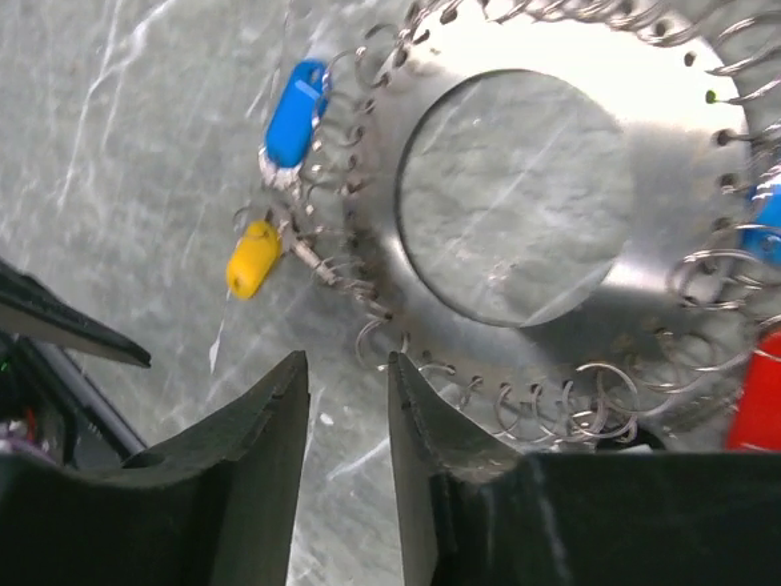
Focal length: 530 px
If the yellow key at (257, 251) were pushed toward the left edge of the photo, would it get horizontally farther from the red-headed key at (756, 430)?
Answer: yes
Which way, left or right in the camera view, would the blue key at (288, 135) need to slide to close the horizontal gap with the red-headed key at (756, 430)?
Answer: right
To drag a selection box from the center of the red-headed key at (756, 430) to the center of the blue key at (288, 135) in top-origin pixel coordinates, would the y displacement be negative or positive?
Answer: negative
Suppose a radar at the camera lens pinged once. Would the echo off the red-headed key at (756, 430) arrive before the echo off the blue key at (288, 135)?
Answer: yes
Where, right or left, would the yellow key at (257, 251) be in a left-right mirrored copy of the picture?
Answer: right
